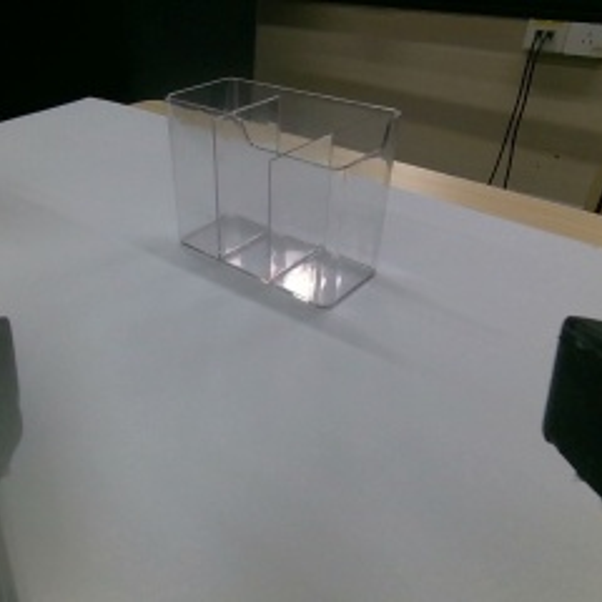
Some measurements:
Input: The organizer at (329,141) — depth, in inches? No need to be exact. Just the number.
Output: 12
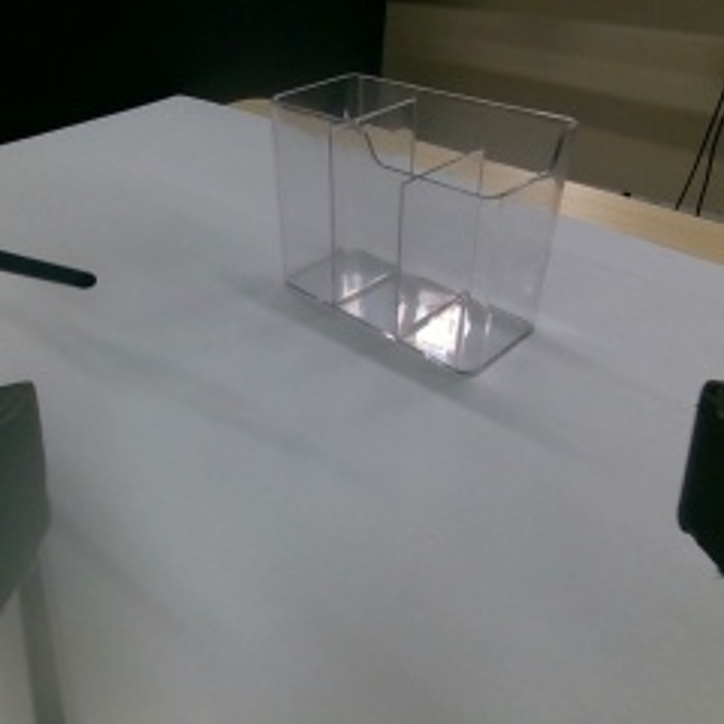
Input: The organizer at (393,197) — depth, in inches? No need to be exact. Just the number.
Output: 11
